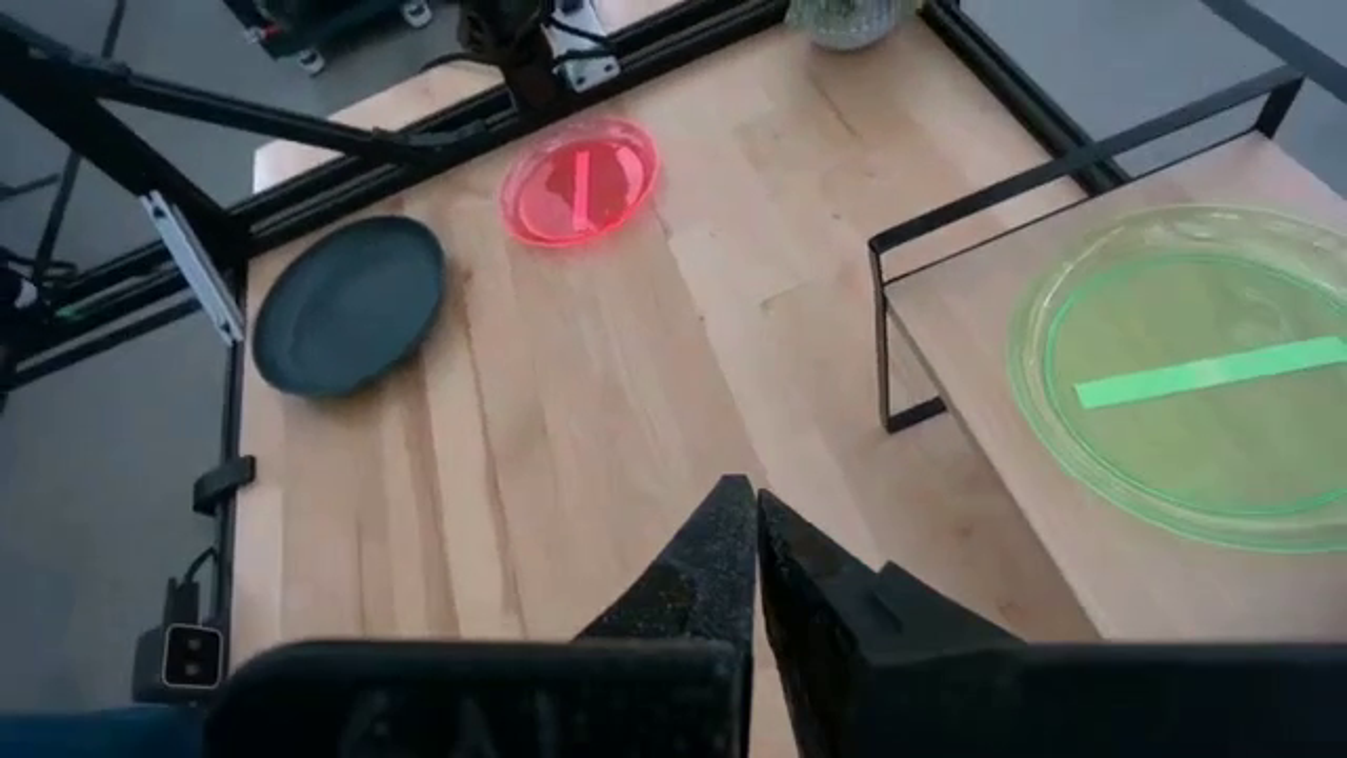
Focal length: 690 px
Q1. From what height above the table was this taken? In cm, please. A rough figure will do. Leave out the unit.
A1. 44

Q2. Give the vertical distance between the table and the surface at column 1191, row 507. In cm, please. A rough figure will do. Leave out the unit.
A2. 15

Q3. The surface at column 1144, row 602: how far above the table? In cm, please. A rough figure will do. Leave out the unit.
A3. 15

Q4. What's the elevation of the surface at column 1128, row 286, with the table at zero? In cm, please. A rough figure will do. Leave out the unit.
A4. 15

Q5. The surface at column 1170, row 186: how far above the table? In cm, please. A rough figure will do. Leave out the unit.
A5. 15

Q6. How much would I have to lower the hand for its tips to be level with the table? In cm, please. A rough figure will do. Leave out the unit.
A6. 33

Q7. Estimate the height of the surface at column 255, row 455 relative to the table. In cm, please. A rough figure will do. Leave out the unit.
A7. 0

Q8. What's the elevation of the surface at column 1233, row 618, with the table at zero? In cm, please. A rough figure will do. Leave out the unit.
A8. 15

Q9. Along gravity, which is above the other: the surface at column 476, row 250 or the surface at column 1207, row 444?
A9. surface at column 1207, row 444

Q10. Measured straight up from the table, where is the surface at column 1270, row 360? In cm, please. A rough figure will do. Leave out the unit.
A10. 15

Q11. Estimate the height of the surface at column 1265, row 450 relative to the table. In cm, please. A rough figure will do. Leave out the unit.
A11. 15

